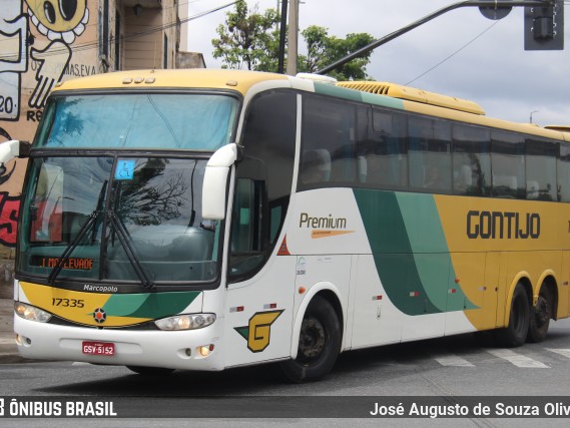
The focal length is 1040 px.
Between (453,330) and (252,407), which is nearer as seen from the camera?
(252,407)

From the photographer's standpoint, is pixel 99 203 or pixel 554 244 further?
pixel 554 244

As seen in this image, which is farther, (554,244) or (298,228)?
(554,244)

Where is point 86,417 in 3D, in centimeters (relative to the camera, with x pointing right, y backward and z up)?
(-173, -901, -177)

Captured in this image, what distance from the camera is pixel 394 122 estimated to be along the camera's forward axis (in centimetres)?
1349

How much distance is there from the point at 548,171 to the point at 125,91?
9364 mm

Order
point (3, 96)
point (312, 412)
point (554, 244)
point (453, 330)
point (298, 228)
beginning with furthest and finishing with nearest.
point (3, 96)
point (554, 244)
point (453, 330)
point (298, 228)
point (312, 412)

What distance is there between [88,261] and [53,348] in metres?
0.94

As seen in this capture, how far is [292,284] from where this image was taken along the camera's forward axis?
1117cm

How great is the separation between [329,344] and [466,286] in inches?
159

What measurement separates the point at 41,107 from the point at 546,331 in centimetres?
1124

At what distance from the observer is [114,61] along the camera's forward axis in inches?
981

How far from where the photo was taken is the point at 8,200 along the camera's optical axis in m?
21.7

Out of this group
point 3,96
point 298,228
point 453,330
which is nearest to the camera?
point 298,228

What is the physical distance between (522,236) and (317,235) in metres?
6.26

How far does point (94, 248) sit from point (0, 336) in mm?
5904

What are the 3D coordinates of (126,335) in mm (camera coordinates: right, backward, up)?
(-1507, -9860, -1154)

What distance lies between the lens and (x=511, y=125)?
16.8 metres

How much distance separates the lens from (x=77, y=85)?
435 inches

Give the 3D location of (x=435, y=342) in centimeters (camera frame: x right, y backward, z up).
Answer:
(258, -1780, -220)

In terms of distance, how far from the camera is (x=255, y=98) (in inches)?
420

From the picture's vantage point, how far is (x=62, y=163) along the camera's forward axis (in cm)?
1053

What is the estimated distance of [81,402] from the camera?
32.3 ft
